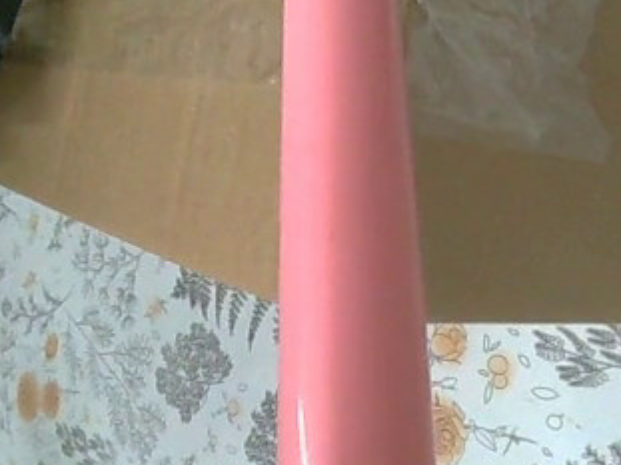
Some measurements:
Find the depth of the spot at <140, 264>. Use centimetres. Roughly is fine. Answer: 51 cm
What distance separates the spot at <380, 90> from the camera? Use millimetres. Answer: 62 mm
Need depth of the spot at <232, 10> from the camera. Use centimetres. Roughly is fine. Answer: 17 cm
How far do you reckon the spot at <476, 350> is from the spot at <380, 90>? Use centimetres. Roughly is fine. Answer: 27 cm
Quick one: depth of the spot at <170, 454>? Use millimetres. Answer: 464 mm
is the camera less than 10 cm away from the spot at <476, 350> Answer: no
